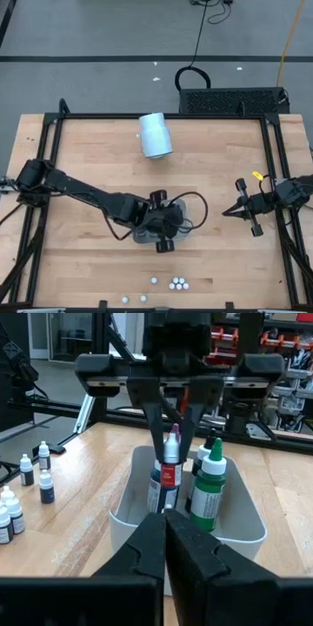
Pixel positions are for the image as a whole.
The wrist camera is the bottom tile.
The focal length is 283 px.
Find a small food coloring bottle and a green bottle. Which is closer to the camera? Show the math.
Small food coloring bottle: pixel (170, 474), depth ~ 25.8 cm
Green bottle: pixel (209, 490), depth ~ 33.2 cm
Depths: 25.8 < 33.2
Answer: small food coloring bottle
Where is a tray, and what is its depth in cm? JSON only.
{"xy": [239, 526], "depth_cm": 30.0}
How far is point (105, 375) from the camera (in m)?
0.26
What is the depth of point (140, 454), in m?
0.39
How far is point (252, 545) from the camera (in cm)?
22.5
